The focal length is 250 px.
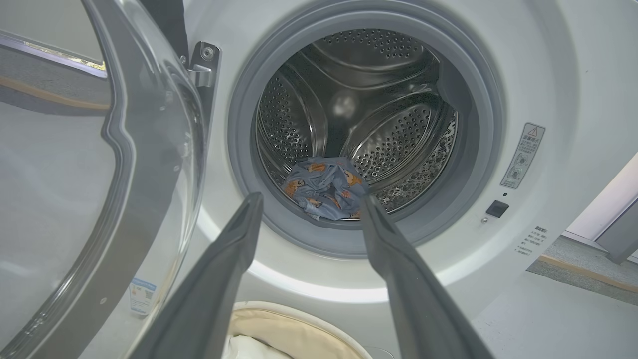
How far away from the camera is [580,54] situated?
21.7 centimetres

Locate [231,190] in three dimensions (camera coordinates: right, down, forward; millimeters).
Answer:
(-118, 26, 334)

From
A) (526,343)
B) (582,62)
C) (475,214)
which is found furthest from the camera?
(526,343)

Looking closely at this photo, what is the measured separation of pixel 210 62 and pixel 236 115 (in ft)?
0.196

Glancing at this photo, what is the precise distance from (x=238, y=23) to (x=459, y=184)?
0.319 meters

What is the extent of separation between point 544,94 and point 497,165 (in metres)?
0.088

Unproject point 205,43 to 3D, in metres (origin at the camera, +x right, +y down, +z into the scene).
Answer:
(-0.114, -0.131, 0.244)

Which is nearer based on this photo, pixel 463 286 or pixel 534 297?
pixel 463 286

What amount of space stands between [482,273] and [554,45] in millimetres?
301

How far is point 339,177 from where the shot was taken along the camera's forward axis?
0.455 m

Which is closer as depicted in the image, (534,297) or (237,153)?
(237,153)

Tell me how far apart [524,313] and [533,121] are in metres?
0.971

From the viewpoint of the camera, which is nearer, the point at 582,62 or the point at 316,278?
the point at 582,62

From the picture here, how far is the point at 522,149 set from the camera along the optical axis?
28.0 centimetres

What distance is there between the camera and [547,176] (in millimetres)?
284

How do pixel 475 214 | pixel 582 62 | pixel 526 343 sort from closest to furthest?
pixel 582 62 < pixel 475 214 < pixel 526 343

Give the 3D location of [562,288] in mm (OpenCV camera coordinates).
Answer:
(1125, 540, 1053)

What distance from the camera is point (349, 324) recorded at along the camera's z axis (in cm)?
42.7

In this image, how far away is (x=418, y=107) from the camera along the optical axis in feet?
1.942

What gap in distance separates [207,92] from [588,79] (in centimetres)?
39.1

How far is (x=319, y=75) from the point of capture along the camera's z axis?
0.570m

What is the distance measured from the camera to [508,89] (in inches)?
9.87

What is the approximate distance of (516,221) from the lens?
318 mm
